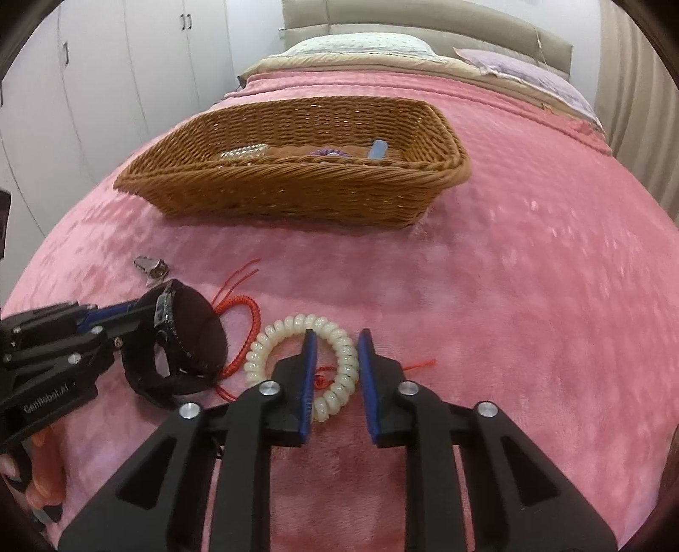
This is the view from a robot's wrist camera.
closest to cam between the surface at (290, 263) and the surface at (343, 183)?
The surface at (343, 183)
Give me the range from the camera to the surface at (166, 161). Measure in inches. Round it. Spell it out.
Eight inches
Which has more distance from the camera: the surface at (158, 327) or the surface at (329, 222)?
The surface at (329, 222)
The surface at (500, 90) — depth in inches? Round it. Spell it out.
Twenty-eight inches
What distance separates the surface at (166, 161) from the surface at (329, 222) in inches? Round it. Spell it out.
Eight inches
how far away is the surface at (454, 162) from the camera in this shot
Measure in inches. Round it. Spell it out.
Five inches
